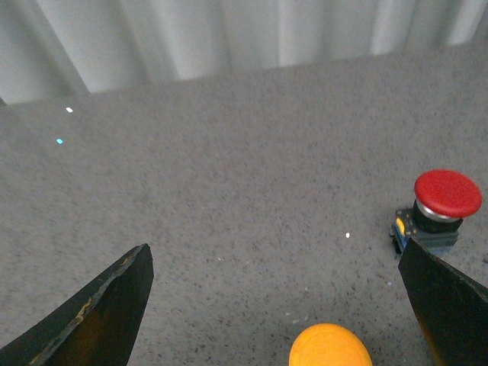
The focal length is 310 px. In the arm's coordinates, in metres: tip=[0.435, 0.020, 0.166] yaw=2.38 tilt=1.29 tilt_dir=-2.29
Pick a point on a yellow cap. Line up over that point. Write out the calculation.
Yellow cap: at (328, 345)
Going straight down, the gripper lands at: (282, 364)
Offset right in the picture: about 0.024 m
Offset up in the picture: about -0.009 m (measured in the arm's xy plane; from this camera angle, the point appears above the landing spot)
Picture right, in the arm's axes = (cos(yaw), sin(yaw)) = (cos(2.38), sin(2.38)) = (-0.724, 0.690)
Picture up, in the arm's axes = (-sin(yaw), cos(yaw)) = (-0.690, -0.724)
Move = offset right * picture right + offset up * picture up = 0.024 * (-0.724, 0.690) + (-0.009) * (-0.690, -0.724) = (-0.011, 0.023) m
New position = tip + move = (0.435, 0.020) + (-0.011, 0.023) = (0.424, 0.043) m
Distance to move = sqrt((-0.011)^2 + 0.023^2) = 0.025 m
Lined up before the move (within 0.02 m)? 0.025 >= 0.02, so no
